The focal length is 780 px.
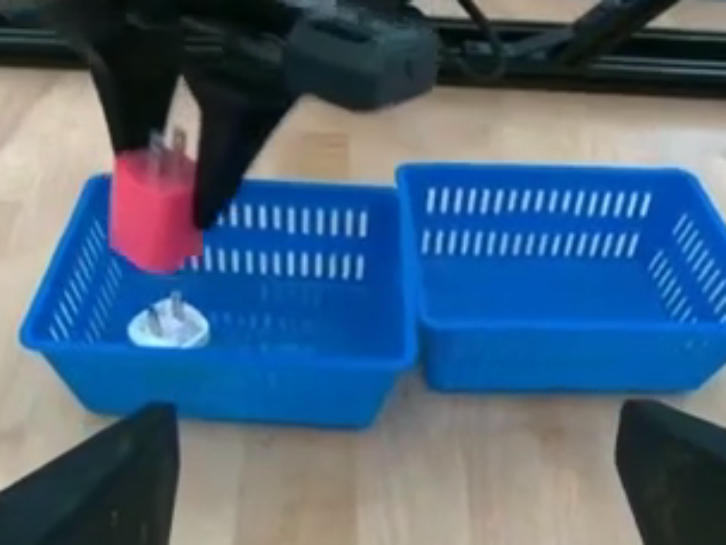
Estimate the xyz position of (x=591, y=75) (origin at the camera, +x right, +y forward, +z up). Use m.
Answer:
(0.161, 0.561, 0.140)

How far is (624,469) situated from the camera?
10.7cm

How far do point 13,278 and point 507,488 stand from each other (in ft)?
0.860

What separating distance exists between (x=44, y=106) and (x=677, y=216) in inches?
15.53

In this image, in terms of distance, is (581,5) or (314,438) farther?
(581,5)

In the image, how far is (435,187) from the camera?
1.288 ft

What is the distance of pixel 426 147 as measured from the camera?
1.651 feet

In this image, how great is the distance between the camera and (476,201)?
40.0 centimetres

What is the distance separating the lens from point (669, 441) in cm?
9.4

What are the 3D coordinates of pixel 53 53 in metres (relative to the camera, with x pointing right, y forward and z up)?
(-0.218, 0.537, 0.154)

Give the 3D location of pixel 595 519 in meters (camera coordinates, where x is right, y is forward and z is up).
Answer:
(0.093, 0.312, -0.099)

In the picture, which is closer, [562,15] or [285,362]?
[285,362]

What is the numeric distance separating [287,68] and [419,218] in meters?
0.176

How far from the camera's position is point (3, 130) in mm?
482

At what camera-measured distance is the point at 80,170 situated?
1.497 ft

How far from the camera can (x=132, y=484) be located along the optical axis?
0.277 ft

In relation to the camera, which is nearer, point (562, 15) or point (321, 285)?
point (321, 285)

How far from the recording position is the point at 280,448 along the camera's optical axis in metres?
0.325

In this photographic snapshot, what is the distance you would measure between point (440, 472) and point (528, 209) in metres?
0.151

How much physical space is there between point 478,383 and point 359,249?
0.090 m

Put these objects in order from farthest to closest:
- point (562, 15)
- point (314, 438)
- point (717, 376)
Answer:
point (562, 15), point (717, 376), point (314, 438)

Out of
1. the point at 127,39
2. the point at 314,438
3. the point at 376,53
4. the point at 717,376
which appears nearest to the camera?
the point at 376,53

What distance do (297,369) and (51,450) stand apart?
0.373 feet
